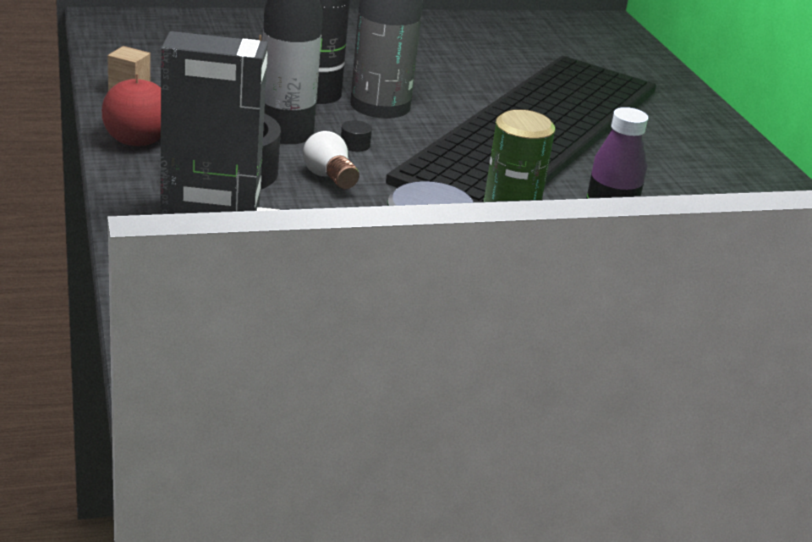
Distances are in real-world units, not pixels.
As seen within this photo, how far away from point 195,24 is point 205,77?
1.724 ft

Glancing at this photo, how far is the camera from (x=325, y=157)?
1.26 meters

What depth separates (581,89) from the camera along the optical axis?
1515 millimetres

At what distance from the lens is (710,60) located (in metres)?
1.61

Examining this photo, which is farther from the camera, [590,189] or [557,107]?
[557,107]

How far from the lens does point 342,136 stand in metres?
1.35

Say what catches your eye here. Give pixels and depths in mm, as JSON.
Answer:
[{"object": "box", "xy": [211, 123], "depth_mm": 1132}, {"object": "keyboard", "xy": [546, 92], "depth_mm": 1495}]

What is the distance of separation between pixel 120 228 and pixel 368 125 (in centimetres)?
75.8

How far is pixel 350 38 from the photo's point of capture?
162.3 centimetres

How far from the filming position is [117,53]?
138.1 centimetres

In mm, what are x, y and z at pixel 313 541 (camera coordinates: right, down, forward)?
(-55, 160, 748)

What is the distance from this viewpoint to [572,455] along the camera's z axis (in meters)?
0.77

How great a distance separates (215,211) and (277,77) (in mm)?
198

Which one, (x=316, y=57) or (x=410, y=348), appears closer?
(x=410, y=348)

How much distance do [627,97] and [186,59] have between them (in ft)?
2.00

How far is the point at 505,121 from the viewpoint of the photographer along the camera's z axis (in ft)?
3.70

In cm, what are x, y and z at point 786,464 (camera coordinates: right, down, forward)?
(24.7, 12.6, 82.2)

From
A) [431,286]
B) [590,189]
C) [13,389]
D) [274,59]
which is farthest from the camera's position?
[13,389]
